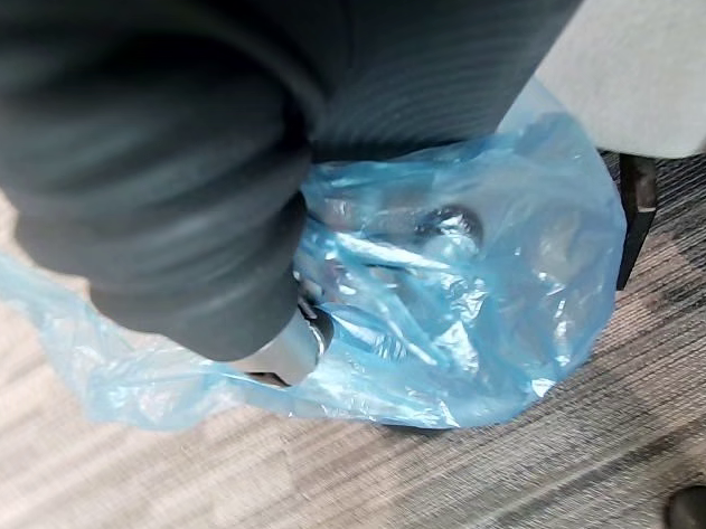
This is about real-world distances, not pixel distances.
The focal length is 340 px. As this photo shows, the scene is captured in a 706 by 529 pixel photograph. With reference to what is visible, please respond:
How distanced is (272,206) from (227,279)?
16 mm

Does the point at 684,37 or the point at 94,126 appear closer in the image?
the point at 94,126

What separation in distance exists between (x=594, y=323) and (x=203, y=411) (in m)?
0.176

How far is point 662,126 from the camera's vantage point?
0.878 feet

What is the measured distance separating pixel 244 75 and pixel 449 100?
0.058m

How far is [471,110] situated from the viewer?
92 millimetres

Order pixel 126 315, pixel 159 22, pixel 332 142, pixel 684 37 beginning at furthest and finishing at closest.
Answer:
pixel 684 37, pixel 332 142, pixel 126 315, pixel 159 22

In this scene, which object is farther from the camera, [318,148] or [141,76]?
[318,148]

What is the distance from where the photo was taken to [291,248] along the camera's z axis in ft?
0.216

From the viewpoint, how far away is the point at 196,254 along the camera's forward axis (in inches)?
2.00

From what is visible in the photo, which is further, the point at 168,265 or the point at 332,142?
the point at 332,142

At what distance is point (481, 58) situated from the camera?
7.6cm

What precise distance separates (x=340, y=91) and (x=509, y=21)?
0.125 ft

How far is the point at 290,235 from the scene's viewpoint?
0.210ft

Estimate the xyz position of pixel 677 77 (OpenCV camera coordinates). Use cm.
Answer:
(21.2, -12.2, 22.7)

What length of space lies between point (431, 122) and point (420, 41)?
0.027 metres

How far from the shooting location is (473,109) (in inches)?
3.62

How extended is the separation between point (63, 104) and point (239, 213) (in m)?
0.022

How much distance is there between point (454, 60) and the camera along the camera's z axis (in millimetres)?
73

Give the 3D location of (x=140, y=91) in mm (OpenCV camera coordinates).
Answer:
(-23, -19, 37)

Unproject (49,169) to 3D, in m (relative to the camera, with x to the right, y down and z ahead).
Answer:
(-0.036, -0.011, 0.039)

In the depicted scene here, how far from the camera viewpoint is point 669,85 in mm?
235

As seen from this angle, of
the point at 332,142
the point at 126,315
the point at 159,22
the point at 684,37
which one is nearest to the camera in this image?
the point at 159,22
